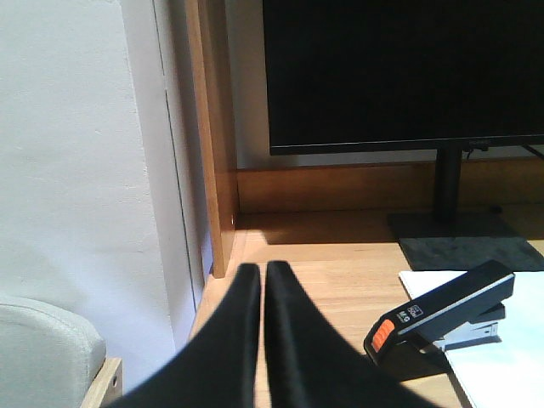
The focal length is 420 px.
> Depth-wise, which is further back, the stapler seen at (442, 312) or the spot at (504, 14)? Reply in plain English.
Between the stapler seen at (442, 312) and the spot at (504, 14), the more distant from the lens is the spot at (504, 14).
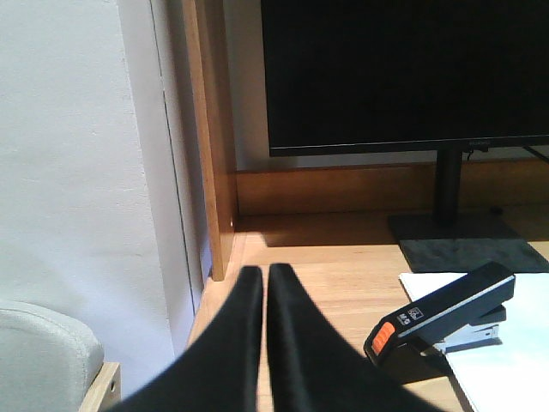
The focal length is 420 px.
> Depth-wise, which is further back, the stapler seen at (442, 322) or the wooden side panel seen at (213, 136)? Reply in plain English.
Between the stapler seen at (442, 322) and the wooden side panel seen at (213, 136), the more distant from the lens is the wooden side panel.
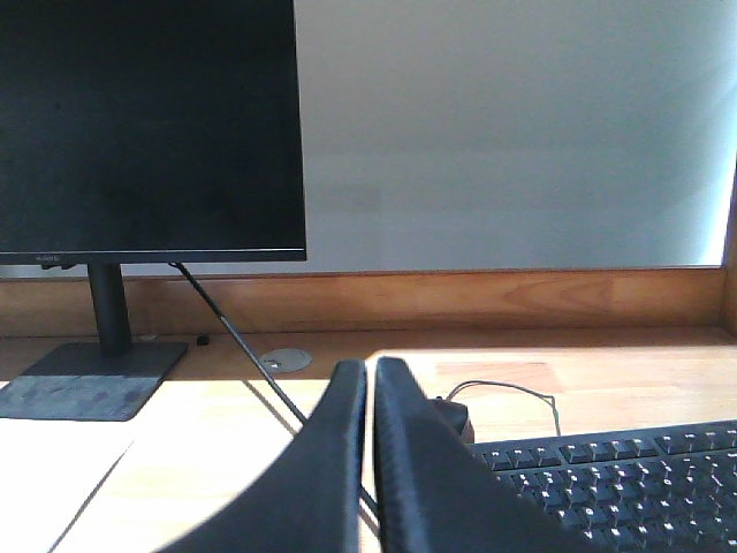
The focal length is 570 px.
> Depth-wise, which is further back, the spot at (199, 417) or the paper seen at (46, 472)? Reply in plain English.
Between the spot at (199, 417) and the paper seen at (46, 472), the more distant from the lens is the spot at (199, 417).
